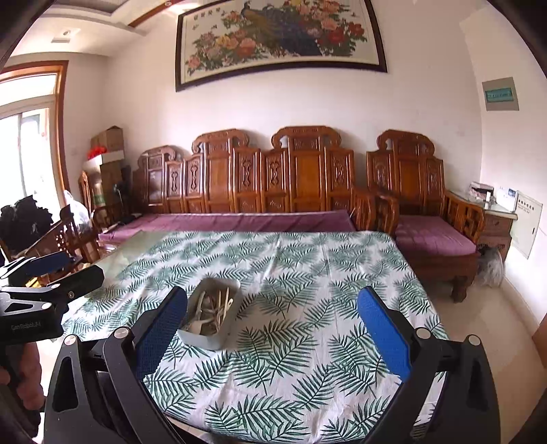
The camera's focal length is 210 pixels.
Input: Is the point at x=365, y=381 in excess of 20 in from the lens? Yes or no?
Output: no
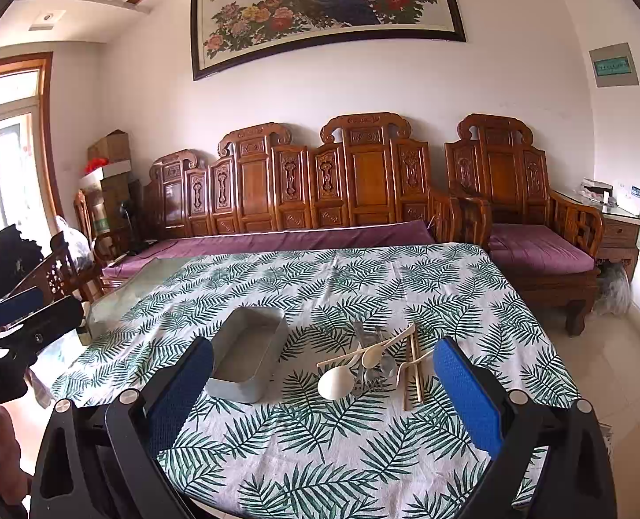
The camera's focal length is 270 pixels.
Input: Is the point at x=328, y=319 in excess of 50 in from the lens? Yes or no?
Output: no
